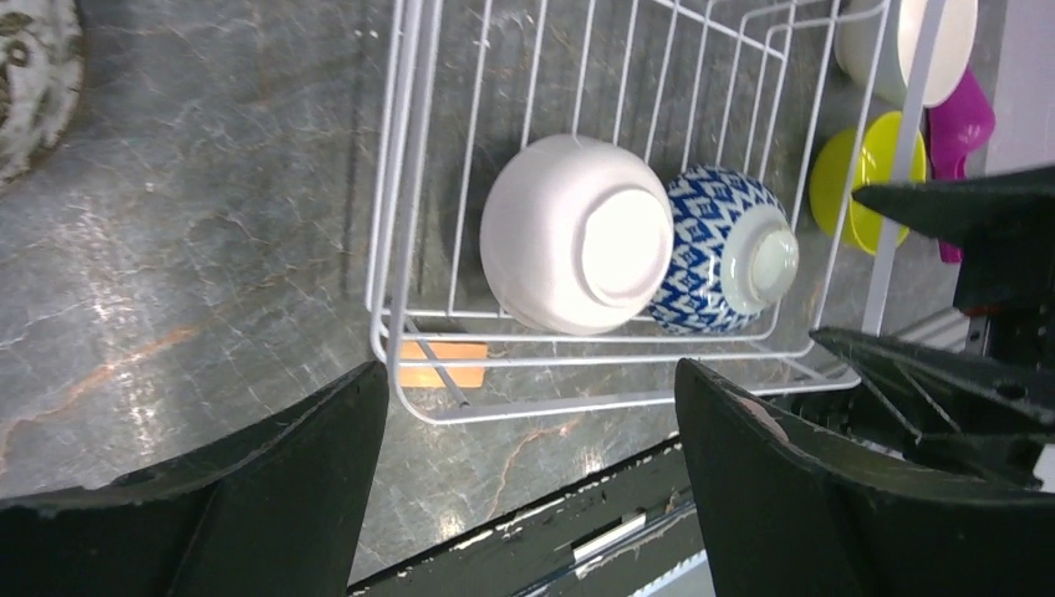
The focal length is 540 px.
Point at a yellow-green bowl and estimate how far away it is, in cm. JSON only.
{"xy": [862, 226], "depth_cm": 44.6}
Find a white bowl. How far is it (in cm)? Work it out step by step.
Location: (576, 226)
Edges: (561, 331), (593, 139)
Span in pixels = √((593 - 561)² + (331 - 139)²) = 195 px
Actual span ≈ 9.7 cm
Distance = focal length × actual span / span in pixels = 540 × 9.7 / 195 = 26.9 cm
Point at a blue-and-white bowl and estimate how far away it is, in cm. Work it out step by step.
Location: (734, 261)
Edges: (716, 332), (740, 174)
Span in pixels = √((740 - 716)² + (332 - 174)²) = 160 px
Actual span ≈ 9.9 cm
Distance = focal length × actual span / span in pixels = 540 × 9.9 / 160 = 33.4 cm
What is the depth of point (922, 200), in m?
0.29
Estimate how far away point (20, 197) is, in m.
0.20
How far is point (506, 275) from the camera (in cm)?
26.4
